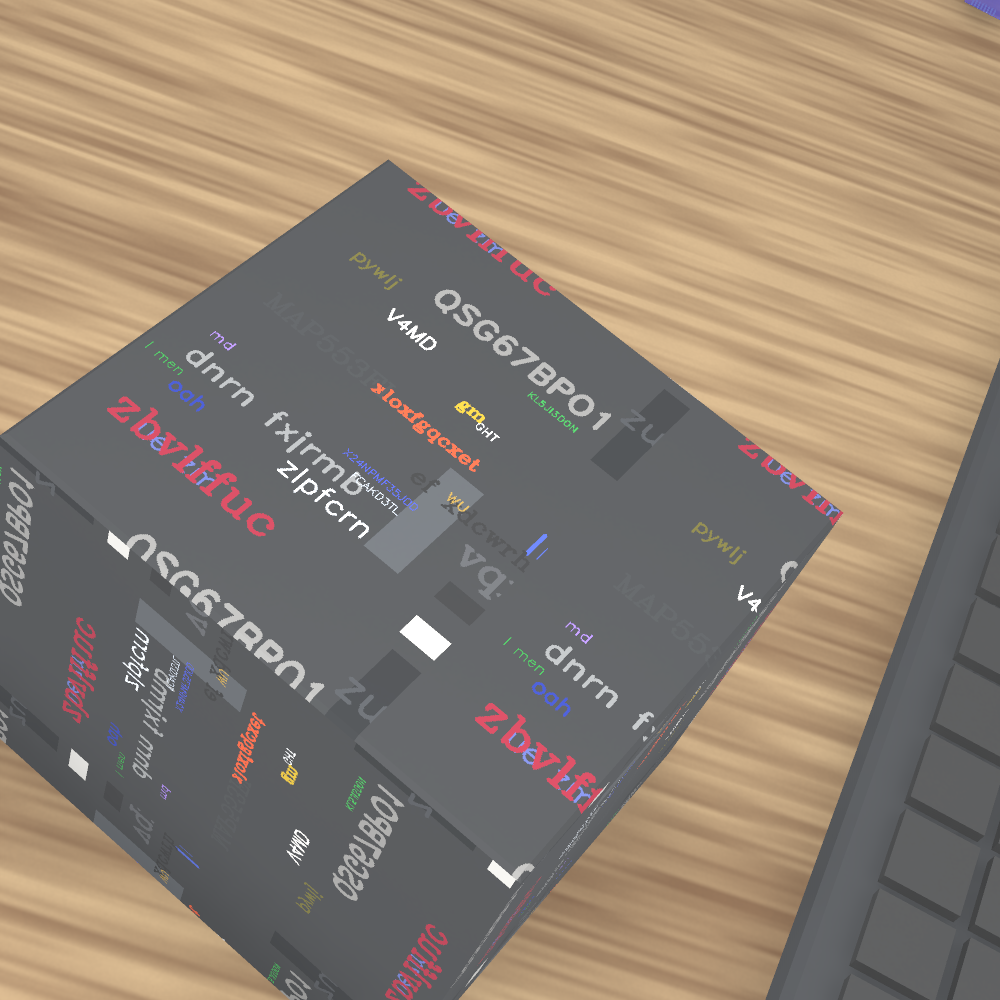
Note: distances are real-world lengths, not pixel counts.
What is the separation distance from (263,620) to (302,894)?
2.21 inches

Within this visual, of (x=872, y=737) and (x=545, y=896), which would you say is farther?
(x=872, y=737)

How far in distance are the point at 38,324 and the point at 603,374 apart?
0.14 m

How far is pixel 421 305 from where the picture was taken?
30.5 cm

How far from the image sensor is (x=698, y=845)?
364mm

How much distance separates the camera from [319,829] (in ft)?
0.92

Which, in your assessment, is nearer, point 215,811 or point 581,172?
point 215,811

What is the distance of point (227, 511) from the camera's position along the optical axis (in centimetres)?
27.3

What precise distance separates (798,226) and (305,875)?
0.804 ft

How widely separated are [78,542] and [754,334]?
0.22 meters

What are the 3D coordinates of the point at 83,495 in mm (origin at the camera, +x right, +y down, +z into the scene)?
(-60, -1, 268)

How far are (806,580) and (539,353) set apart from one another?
12.6 centimetres

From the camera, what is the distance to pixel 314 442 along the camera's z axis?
284 mm

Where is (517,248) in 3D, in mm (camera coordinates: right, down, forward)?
(4, -59, 442)

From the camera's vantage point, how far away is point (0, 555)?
0.963 feet

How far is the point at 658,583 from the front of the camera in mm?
286

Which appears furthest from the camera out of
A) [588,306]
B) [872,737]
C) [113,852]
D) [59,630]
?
[588,306]

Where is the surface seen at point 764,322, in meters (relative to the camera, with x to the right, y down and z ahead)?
(0.064, -0.043, 0.450)

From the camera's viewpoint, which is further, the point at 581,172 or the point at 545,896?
the point at 581,172

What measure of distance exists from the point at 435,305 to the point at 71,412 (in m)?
0.06

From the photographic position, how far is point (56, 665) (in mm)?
304

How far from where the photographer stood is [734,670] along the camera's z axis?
1.279 feet

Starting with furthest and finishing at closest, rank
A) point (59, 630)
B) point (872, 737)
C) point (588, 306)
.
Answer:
1. point (588, 306)
2. point (872, 737)
3. point (59, 630)
